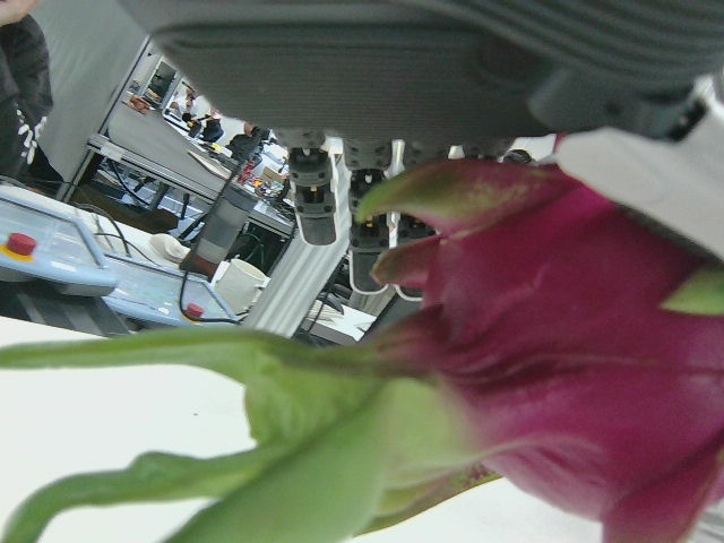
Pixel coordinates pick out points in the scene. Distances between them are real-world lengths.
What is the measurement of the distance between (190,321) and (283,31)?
2.704 ft

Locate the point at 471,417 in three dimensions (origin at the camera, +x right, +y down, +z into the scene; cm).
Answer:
(1.9, 2.7, 9.4)

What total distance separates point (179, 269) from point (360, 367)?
1.129 metres

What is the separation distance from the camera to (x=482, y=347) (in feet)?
0.327

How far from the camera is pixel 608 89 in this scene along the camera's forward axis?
0.071 meters

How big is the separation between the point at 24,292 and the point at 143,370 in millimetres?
178

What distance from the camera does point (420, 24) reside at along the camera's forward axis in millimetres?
72

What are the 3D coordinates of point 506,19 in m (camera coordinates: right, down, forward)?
(0.018, -0.031, 0.065)

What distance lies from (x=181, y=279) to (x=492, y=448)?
1023 mm

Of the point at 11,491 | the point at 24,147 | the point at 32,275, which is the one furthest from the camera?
the point at 24,147

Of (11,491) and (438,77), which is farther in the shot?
(11,491)

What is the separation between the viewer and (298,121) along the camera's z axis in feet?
0.314

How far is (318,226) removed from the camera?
223 mm

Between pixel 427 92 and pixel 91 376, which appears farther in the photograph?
pixel 91 376

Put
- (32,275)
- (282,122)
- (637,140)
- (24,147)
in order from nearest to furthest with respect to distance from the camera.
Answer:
(637,140) → (282,122) → (32,275) → (24,147)

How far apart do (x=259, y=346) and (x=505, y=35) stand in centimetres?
7.1

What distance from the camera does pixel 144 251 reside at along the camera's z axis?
113.9cm

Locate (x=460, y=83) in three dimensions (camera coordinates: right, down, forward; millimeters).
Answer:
(15, -28, 80)

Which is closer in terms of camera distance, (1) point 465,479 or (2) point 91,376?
(1) point 465,479

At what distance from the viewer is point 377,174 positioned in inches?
7.50

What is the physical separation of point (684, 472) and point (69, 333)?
1.861ft

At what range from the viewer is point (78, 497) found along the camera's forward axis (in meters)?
0.171

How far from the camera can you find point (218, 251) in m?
1.162
